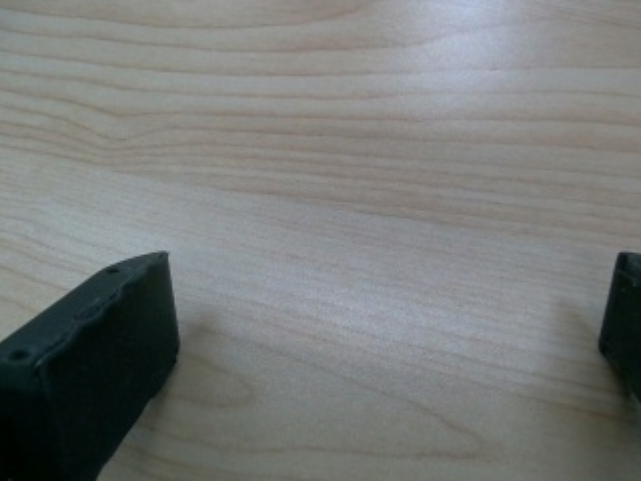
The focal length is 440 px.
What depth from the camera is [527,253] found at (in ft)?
0.338

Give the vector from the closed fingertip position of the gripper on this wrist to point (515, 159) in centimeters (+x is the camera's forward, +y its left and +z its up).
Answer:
(0.4, -3.7, 2.9)

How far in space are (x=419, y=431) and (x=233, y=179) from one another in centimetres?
7.7

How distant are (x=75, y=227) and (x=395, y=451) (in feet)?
0.309

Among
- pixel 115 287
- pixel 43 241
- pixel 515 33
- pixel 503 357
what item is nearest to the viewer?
pixel 115 287

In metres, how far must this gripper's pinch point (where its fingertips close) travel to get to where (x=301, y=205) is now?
0.027

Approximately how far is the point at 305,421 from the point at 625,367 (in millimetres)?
62

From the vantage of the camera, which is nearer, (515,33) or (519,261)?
(519,261)

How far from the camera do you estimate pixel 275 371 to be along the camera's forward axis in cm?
9.5

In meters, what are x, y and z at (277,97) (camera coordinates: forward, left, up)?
(0.131, 0.013, 0.043)

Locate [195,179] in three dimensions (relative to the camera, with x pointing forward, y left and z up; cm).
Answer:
(11.9, 3.3, 1.6)

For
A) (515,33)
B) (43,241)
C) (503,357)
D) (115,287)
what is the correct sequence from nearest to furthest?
(115,287) → (503,357) → (43,241) → (515,33)

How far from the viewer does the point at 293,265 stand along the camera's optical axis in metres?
0.106

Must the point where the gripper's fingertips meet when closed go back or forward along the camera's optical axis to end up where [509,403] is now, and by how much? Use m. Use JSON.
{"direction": "back", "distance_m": 0.023}

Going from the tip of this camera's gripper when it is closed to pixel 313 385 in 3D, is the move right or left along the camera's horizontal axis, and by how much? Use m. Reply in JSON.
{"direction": "left", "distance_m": 0.018}

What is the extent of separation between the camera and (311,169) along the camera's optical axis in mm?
118

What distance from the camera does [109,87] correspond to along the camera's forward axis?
0.137 metres

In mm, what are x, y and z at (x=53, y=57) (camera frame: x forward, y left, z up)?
(144, 85, 58)

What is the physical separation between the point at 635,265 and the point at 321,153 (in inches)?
3.09

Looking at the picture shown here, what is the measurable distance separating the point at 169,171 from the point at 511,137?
0.095 meters

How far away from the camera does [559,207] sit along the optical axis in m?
0.108

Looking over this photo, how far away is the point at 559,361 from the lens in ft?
0.299

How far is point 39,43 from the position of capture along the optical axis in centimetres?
14.7

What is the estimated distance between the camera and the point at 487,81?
5.07 inches

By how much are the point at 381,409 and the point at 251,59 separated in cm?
11.0

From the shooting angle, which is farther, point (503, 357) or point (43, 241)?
point (43, 241)

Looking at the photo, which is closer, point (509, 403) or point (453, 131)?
point (509, 403)
